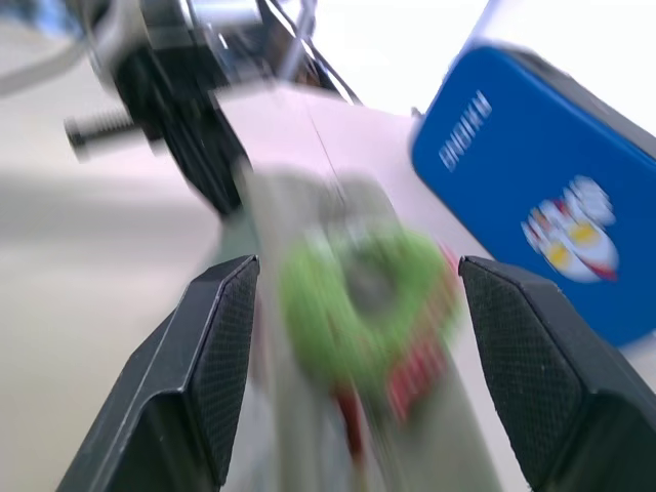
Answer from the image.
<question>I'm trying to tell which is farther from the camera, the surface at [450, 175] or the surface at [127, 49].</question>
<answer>The surface at [450, 175]</answer>
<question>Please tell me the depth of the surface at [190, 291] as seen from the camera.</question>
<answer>Roughly 7.6 cm</answer>
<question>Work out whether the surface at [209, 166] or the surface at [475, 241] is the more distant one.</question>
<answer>The surface at [475, 241]</answer>
